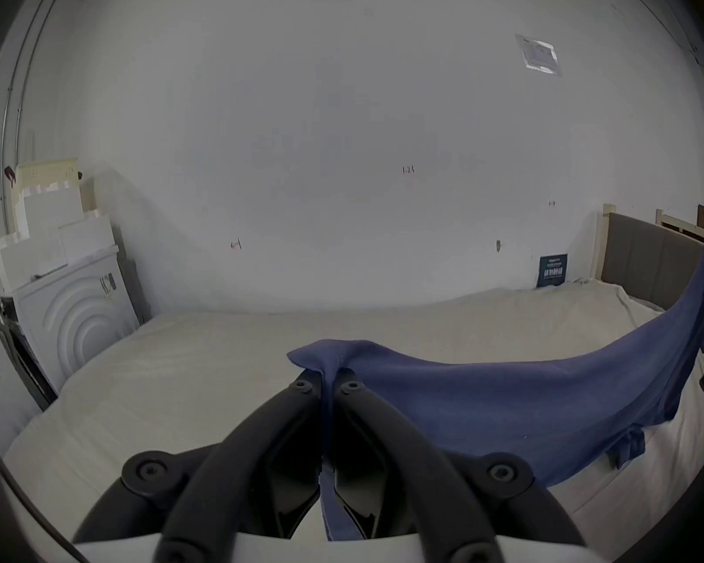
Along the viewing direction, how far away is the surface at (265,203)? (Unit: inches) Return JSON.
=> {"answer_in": 31.3}
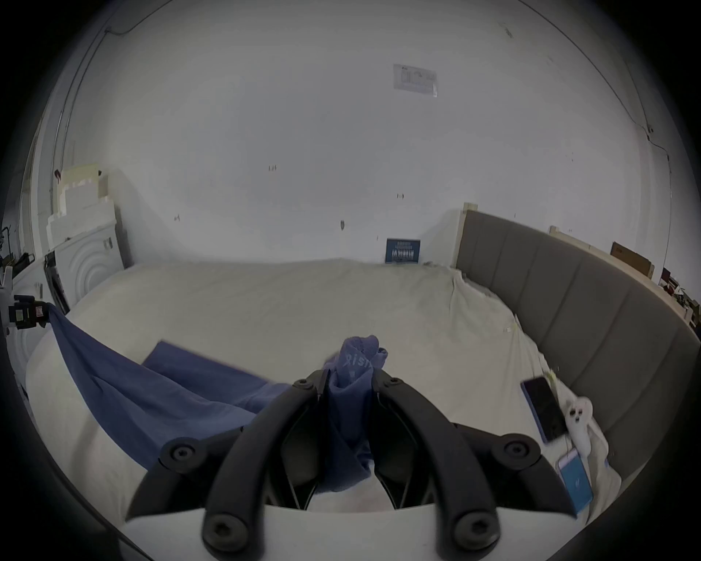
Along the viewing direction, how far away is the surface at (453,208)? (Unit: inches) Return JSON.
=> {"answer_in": 36.8}
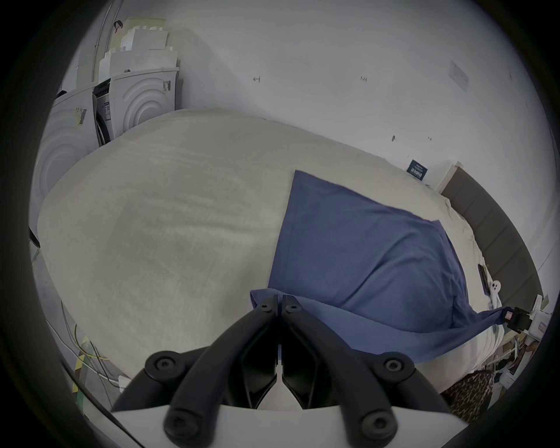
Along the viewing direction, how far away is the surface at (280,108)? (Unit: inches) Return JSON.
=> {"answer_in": 35.6}
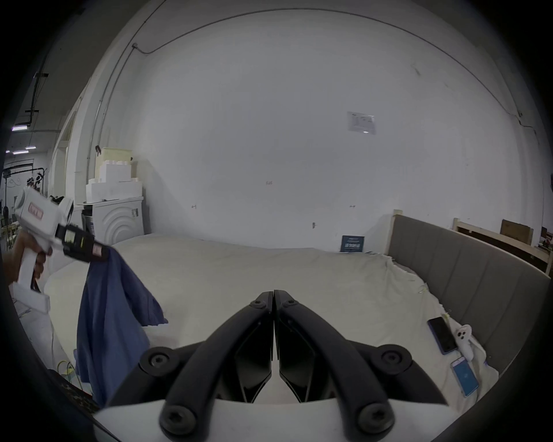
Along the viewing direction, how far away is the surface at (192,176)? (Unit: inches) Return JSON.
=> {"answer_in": 48.4}
